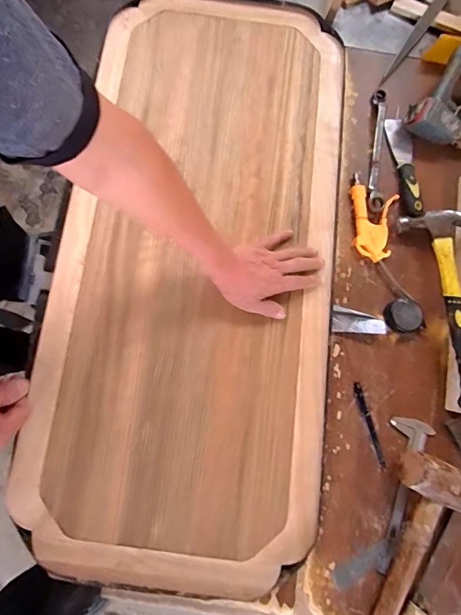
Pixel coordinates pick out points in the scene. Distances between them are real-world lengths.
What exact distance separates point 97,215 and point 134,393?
0.957 feet

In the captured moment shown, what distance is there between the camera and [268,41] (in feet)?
2.130

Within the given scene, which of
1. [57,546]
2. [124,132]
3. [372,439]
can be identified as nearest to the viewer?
[124,132]

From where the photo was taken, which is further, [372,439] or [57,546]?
[372,439]

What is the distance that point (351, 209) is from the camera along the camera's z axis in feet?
2.156

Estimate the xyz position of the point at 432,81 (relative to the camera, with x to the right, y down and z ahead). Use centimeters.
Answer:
(39.4, -44.4, 70.4)

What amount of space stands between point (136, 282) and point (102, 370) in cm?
14.8

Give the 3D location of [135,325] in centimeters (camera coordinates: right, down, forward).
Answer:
(-15.3, 2.7, 57.4)

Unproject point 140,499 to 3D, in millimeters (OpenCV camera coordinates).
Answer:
(-133, 275, 540)

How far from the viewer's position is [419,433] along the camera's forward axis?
0.614 meters

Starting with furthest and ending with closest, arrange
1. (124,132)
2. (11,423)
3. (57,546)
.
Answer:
(57,546)
(11,423)
(124,132)

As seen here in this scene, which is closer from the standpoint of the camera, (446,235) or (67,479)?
(67,479)

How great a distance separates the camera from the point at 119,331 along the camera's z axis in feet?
1.869

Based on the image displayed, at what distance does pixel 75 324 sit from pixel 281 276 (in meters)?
0.332

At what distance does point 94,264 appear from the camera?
1.877 ft

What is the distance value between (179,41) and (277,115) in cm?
23.4

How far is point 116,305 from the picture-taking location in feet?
1.882

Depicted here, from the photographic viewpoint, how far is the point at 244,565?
21.15 inches

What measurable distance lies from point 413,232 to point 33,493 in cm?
74.6

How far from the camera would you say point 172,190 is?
1.245 feet

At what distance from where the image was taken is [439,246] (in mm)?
628

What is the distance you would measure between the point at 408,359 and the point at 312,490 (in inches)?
10.49

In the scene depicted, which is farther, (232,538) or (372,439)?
(372,439)
